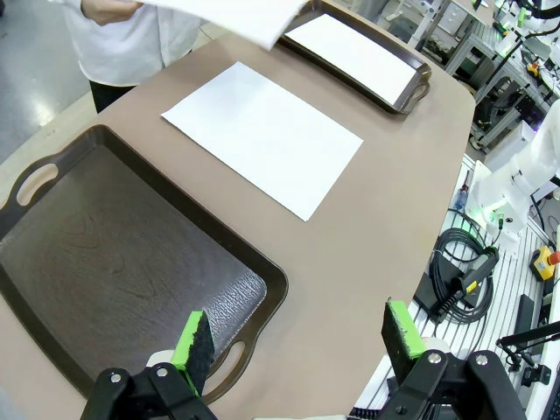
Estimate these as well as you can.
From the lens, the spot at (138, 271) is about 0.378 metres away.
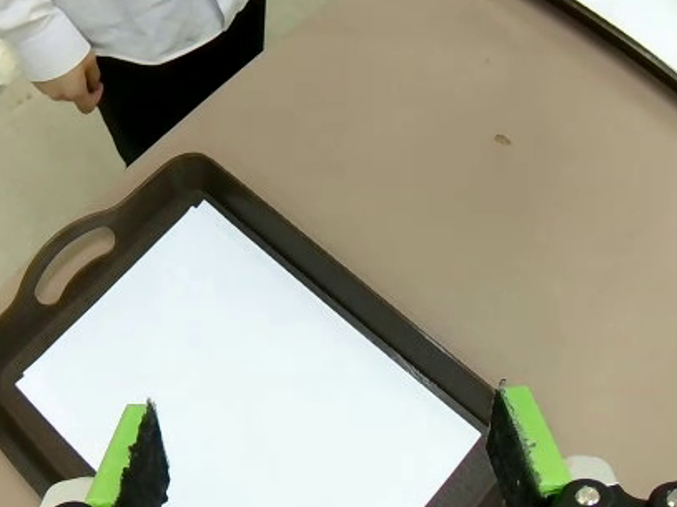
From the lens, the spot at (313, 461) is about 0.431 metres away.
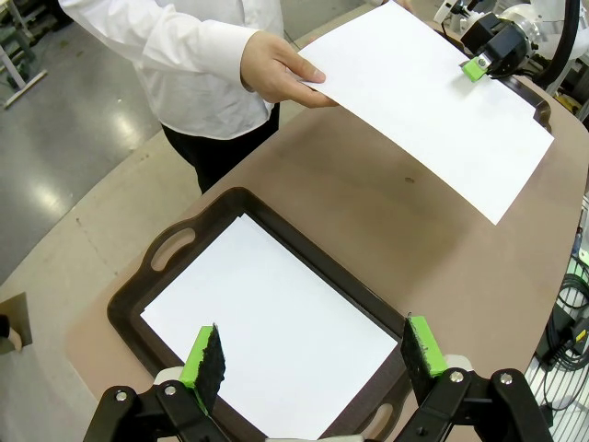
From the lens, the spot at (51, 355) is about 1.140 metres away.
